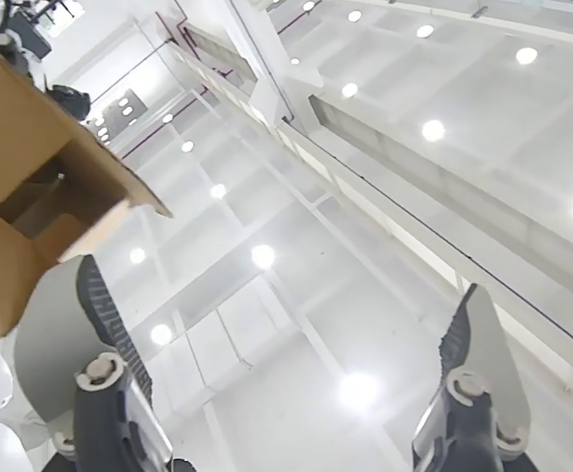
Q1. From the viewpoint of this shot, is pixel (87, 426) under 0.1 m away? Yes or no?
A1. Yes

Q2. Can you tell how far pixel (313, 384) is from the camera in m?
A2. 4.36 m

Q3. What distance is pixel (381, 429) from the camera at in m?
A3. 3.79 m

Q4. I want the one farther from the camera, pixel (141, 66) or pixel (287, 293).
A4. Pixel (141, 66)

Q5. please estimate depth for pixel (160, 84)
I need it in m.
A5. 7.90 m

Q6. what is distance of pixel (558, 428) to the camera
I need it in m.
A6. 2.96 m

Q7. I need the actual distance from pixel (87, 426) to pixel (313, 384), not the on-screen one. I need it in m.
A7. 4.64 m

